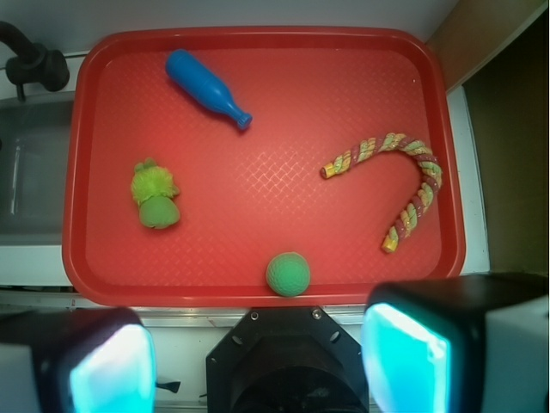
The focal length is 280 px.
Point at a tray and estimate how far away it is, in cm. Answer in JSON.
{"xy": [258, 181], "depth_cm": 29.0}
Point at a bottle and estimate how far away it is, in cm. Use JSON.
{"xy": [204, 86], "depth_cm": 28.1}
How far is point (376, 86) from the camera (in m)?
0.304
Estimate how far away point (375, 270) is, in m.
0.278
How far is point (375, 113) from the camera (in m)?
0.300
